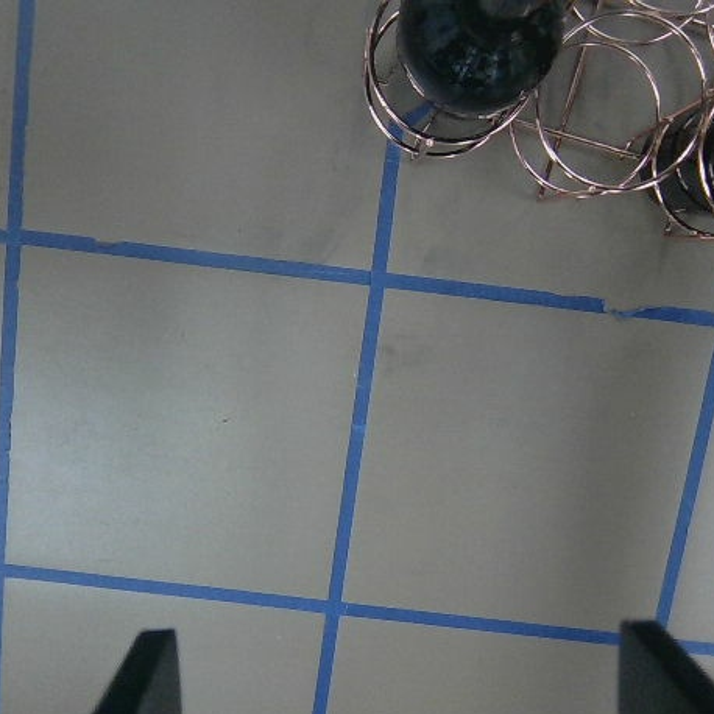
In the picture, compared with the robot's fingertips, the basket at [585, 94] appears higher.
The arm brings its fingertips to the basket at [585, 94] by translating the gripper 144 mm right, 209 mm up and 321 mm forward.
